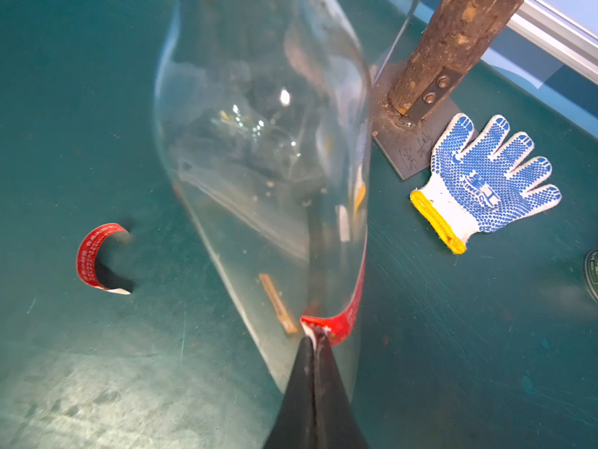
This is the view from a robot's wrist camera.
* **distance camera to the spot at pixel 454,293:** 254 millimetres
* **distance camera to the spot at pixel 209,278:** 222 millimetres
* **the spot at pixel 49,43 or the spot at pixel 91,312 in front:** The spot at pixel 91,312
